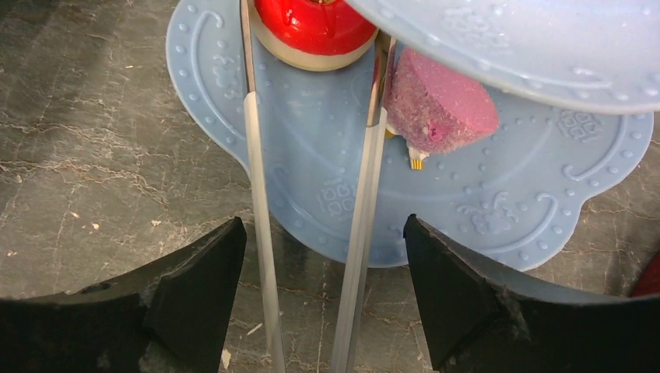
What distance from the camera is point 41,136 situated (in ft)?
0.519

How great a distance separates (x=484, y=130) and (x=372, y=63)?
0.073m

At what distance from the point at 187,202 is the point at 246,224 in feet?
0.100

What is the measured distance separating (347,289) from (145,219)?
100 mm

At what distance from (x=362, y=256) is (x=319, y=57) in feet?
0.314

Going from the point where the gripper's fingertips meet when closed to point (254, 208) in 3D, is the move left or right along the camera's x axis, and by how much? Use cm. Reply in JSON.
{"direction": "left", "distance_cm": 3.1}

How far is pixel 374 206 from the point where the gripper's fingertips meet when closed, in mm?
25

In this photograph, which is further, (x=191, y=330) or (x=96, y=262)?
(x=96, y=262)

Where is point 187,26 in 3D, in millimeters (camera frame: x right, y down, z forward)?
(-67, -76, 158)

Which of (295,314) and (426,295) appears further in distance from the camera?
(295,314)

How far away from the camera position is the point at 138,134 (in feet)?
0.540

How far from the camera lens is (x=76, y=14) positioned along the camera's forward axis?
0.563 ft

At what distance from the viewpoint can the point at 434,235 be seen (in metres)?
0.119

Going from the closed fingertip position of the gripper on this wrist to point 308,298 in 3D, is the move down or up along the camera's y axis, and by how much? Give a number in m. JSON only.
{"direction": "down", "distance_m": 0.036}

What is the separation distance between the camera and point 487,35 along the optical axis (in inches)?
2.74

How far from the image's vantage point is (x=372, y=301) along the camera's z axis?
165mm

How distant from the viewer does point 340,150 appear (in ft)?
0.564

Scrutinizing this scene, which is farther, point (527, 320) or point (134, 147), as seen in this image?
point (134, 147)

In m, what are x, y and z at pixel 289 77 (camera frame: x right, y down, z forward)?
(-0.020, -0.057, 0.175)

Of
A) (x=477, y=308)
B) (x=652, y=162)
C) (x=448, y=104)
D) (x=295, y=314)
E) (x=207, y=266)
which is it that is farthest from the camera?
(x=652, y=162)

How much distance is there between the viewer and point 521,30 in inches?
2.86

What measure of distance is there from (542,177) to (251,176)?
0.153 metres

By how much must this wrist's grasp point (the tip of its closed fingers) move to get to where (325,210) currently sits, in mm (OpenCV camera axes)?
(0, -6, 8)

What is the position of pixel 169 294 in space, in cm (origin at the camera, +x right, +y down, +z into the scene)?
(-3.8, 2.5, 7.9)

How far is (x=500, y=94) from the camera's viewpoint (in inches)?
7.65

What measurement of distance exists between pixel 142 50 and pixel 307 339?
0.168 meters

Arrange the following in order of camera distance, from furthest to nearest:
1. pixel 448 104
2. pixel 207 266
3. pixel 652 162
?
1. pixel 652 162
2. pixel 448 104
3. pixel 207 266
